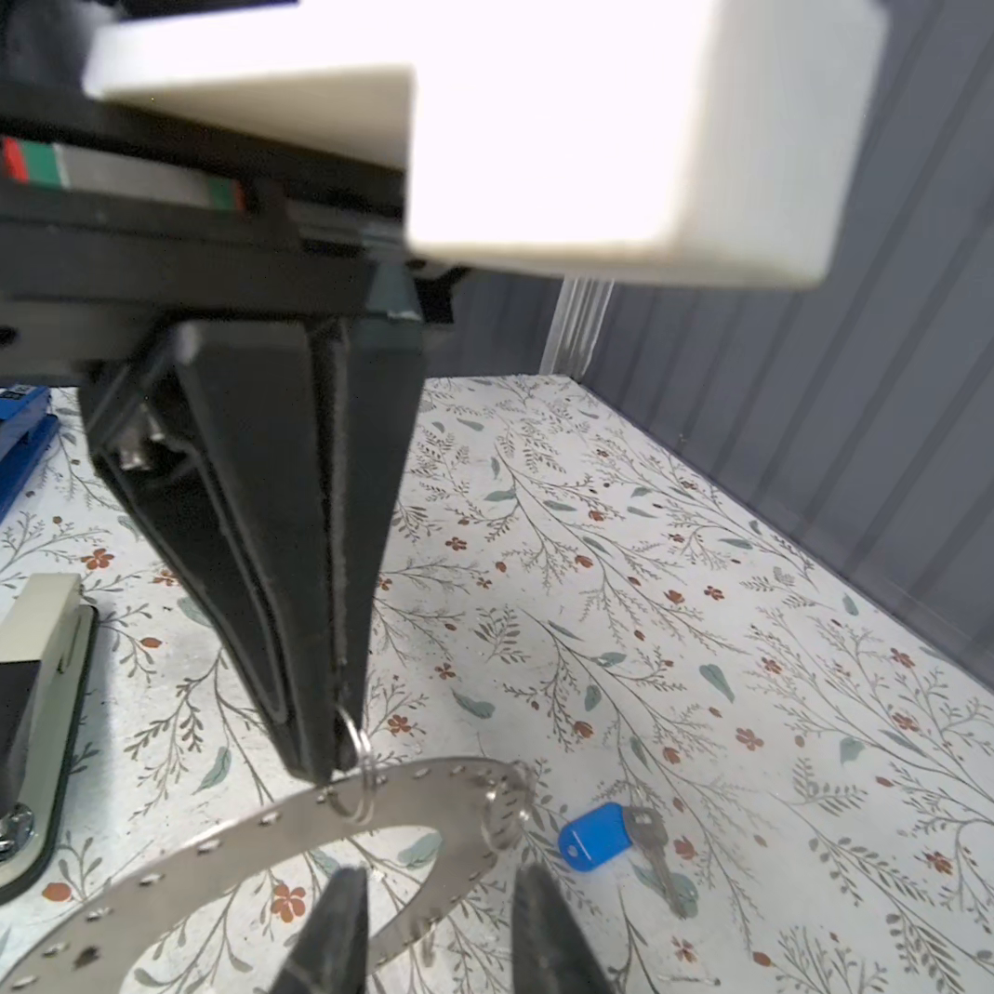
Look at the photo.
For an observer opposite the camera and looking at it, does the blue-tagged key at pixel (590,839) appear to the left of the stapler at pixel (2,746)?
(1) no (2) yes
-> 2
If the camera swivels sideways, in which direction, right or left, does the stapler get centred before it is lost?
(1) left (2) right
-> 1
